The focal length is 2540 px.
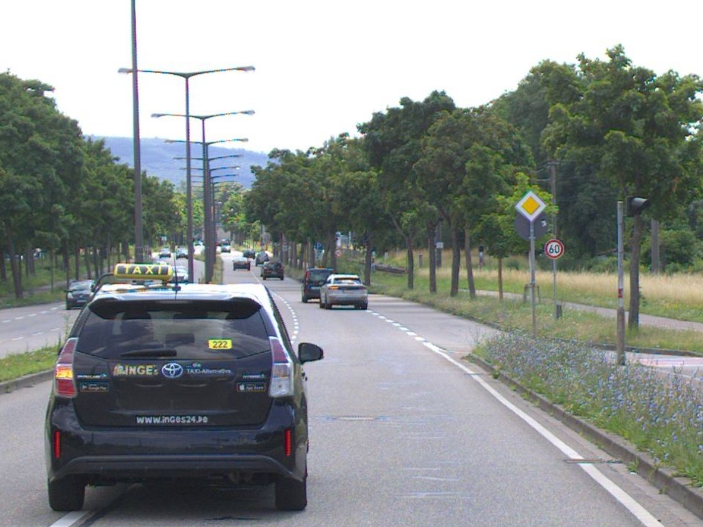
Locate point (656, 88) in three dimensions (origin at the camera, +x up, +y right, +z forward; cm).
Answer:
(484, 849, 7063)

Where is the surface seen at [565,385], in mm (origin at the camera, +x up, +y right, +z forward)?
(-1660, 2942, 34908)

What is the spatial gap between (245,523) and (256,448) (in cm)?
75

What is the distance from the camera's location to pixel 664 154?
69.8 m

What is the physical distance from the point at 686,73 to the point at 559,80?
3.64 meters

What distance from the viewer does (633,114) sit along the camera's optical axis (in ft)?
233

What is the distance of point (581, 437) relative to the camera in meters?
26.3

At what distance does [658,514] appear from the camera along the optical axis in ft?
56.4

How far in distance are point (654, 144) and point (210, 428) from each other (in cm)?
5421

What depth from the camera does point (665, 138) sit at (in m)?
71.7

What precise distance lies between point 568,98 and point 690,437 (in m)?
51.8

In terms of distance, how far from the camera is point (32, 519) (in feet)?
55.6

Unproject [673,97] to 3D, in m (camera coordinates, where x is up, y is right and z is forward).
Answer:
(4.59, 8.95, 70.41)

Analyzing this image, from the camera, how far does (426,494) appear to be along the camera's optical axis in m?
19.0

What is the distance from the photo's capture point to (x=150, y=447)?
15818mm

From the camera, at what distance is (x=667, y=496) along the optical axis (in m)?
18.9
